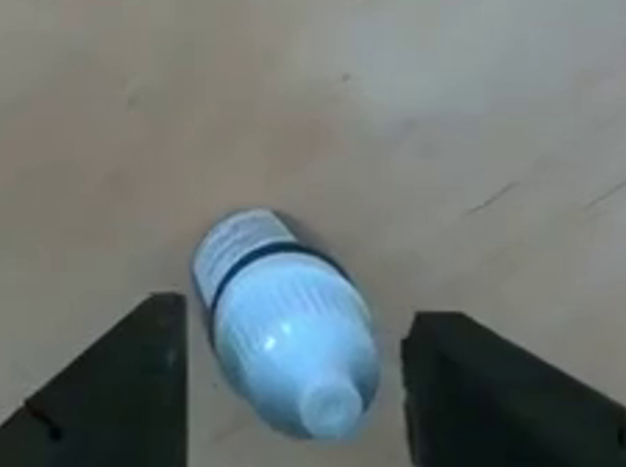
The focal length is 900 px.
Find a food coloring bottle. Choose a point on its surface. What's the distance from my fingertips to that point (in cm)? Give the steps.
Where the fingertips would meet: at (308, 338), depth ≈ 11.0 cm
Food coloring bottle: at (282, 321), depth ≈ 10.0 cm
Ahead = object depth − fingertip depth = 10.0 − 11.0 = -1.0 cm
Right of the fingertips ≈ -0.4 cm
Down from the fingertips ≈ -0.3 cm
Distance = √(ahead² + right² + down²) = √((-1.0)² + (-0.4)² + (-0.3)²) = 1.1 cm
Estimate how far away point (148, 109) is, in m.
0.124
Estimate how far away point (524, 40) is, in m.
0.129
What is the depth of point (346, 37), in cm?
12.6
